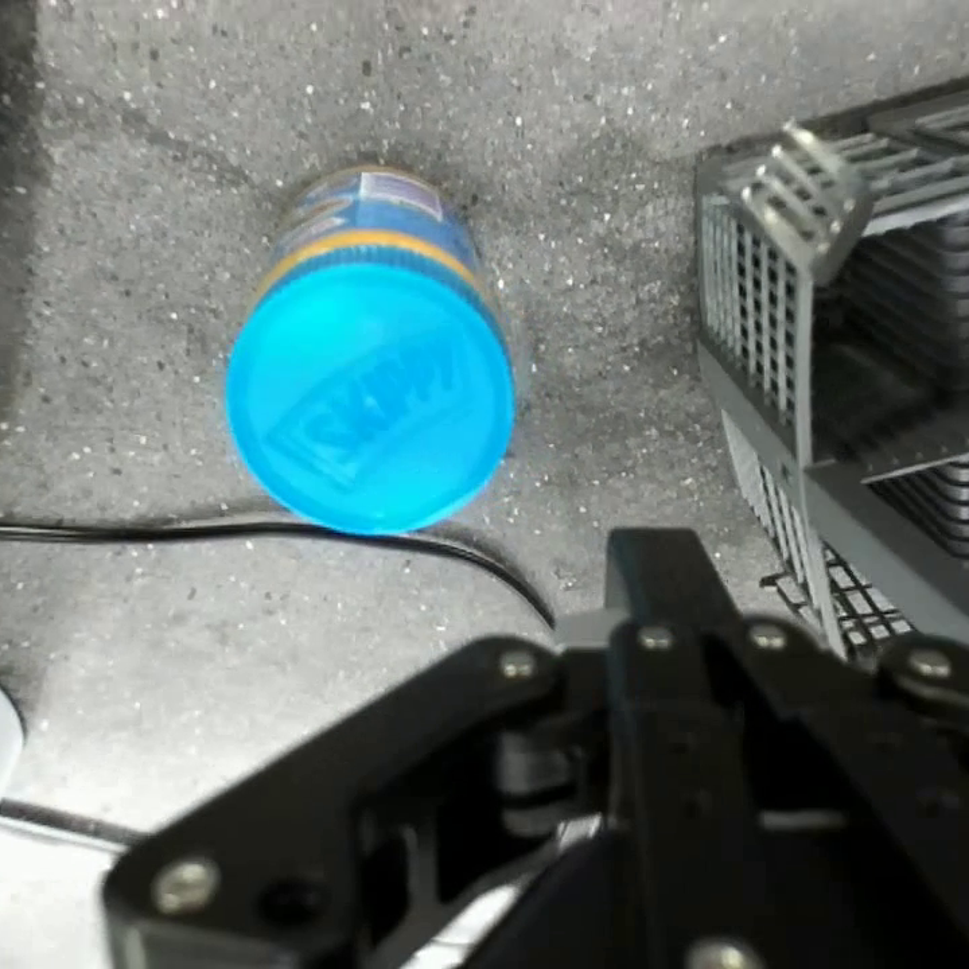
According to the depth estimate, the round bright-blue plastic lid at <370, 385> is 246 millimetres from the camera.
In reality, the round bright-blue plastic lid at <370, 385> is 72 millimetres wide.
